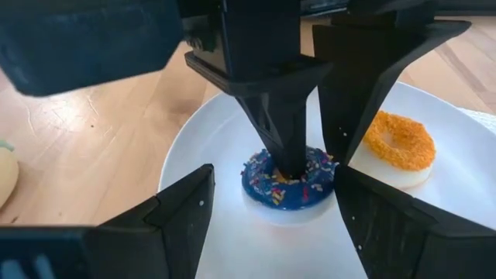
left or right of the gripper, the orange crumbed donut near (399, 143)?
Right, as far as I can tell.
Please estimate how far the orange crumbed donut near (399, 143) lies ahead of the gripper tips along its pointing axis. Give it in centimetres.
3.6 cm along the approach axis.
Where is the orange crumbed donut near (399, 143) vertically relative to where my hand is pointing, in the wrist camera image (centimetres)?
Estimate: 0.4 cm up.
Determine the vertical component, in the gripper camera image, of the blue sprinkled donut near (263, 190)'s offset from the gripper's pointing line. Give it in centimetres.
It's 0.5 cm down.
